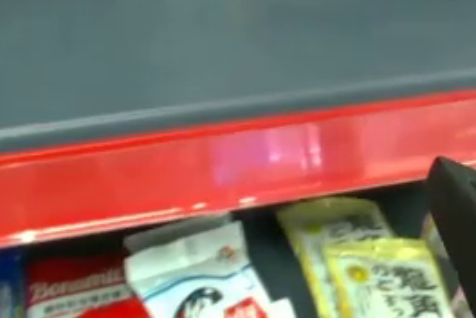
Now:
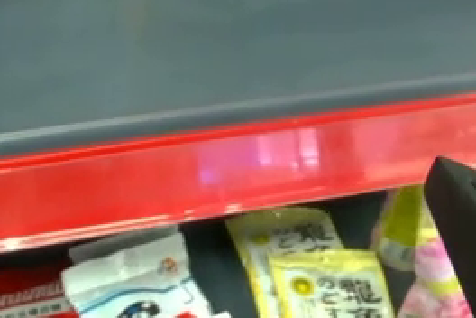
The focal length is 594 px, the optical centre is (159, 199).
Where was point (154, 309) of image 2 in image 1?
[216, 296]
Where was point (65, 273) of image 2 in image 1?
[128, 260]
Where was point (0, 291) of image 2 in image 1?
[60, 279]
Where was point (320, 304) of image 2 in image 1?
[375, 291]
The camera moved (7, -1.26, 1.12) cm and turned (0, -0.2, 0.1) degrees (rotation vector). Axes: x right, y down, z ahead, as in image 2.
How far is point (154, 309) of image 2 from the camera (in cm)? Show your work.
Same point in image 1: (216, 296)
Lens distortion: small
With the camera's turn undone = (216, 296) rotated by (0, 0.2, -0.1) degrees = (218, 296)
Parallax in x = 218 − 154 = 64 px
Pixels from centre = 218 − 159 = 59 px
Depth = (focal length × move right − pixels from centre × move ahead) / parallax = (594 × 7 − 59 × 1.12) / 64 = (4158 − 66.08) / 64 = 4091.92 / 64 = 63.9 cm
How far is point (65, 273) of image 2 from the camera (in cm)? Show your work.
Same point in image 1: (128, 260)
Lens distortion: small
With the camera's turn undone = (128, 260) rotated by (0, 0.2, -0.1) degrees = (130, 260)
Parallax in x = 130 − 65 = 65 px
Pixels from centre = 130 − 159 = -29 px
Depth = (focal length × move right − pixels from centre × move ahead) / parallax = (594 × 7 − (-29) × 1.12) / 65 = (4158 − (-32.48)) / 65 = 4190.48 / 65 = 64.5 cm
